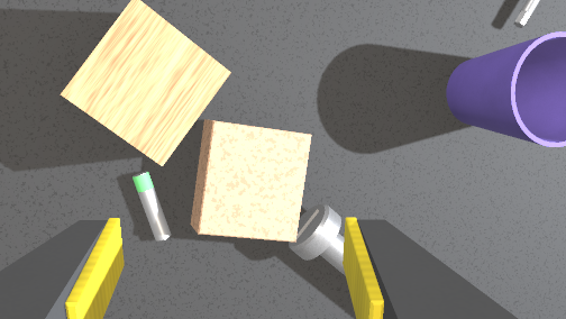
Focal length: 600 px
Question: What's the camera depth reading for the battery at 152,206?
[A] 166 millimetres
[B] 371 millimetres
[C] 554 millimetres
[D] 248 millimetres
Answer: [B]

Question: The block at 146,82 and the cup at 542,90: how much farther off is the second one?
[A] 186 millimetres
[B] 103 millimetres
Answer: [B]

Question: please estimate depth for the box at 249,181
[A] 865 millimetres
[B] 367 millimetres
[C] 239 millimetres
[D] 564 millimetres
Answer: [B]

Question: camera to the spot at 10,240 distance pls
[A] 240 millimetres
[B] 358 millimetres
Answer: [B]

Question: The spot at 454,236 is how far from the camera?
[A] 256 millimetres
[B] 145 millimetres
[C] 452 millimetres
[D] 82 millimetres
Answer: [C]

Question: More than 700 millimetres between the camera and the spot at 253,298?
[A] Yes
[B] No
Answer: [B]

